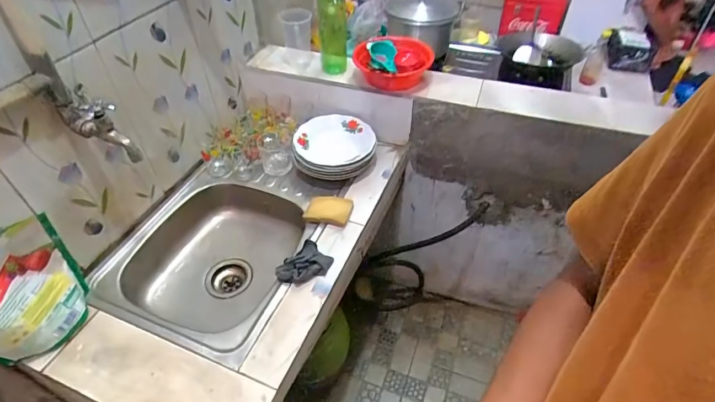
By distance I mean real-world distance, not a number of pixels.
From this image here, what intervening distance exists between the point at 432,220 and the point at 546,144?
0.501 meters

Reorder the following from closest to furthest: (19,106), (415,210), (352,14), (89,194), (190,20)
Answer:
(19,106)
(89,194)
(190,20)
(415,210)
(352,14)

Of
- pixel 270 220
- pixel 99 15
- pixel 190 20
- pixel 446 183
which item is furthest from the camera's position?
pixel 446 183

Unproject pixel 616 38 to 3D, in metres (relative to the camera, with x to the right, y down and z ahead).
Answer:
(1.048, -0.655, 1.694)

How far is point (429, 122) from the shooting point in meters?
1.128

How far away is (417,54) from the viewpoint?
3.649 ft

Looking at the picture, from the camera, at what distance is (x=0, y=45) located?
0.611 metres

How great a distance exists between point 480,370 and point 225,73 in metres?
1.210

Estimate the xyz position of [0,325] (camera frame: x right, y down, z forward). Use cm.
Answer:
(-56.7, 19.8, 66.5)

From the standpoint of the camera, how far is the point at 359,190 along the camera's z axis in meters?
1.034

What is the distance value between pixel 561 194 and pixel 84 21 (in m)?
1.129

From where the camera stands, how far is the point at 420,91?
1.095 m

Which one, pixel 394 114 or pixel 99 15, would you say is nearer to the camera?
pixel 99 15

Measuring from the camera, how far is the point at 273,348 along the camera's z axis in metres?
0.751

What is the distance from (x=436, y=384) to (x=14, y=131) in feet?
4.203

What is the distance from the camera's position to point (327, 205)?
3.212 feet

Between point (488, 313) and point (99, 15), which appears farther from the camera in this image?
point (488, 313)

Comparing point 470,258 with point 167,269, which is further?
point 470,258

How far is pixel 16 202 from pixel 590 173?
123.1 centimetres

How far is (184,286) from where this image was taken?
956 mm

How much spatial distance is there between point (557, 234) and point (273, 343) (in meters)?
0.942

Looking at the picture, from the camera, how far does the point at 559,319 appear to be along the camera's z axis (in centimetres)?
38.4

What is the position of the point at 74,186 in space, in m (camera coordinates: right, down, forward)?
(-0.536, -0.027, 0.792)
